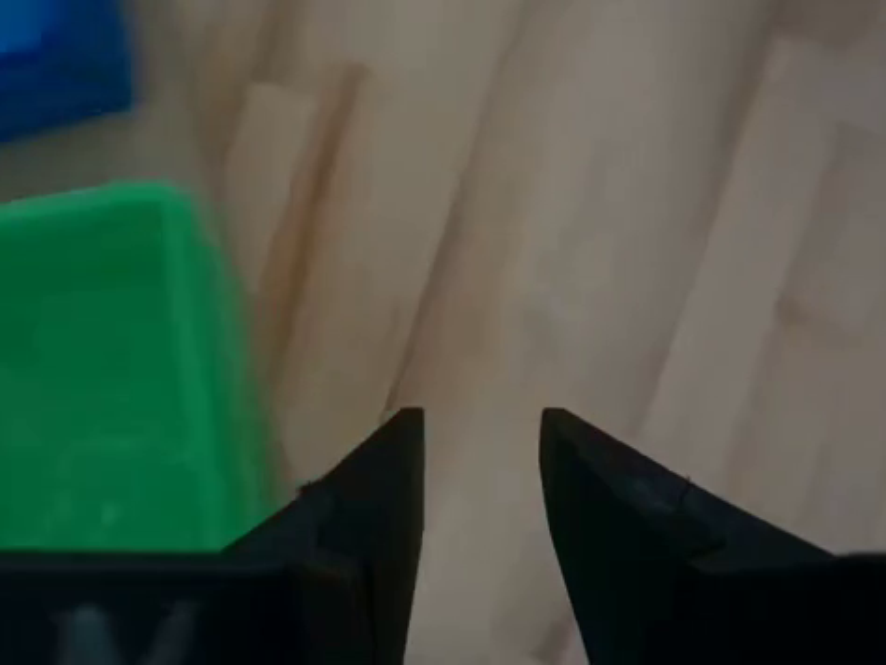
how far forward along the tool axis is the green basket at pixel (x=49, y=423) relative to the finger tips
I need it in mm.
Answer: 208
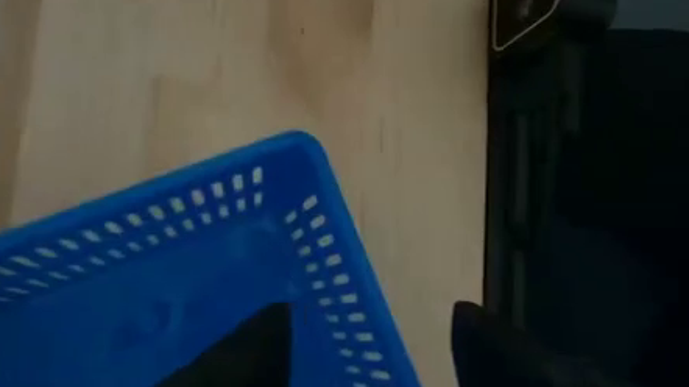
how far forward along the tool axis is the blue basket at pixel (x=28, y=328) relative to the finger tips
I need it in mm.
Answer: 70
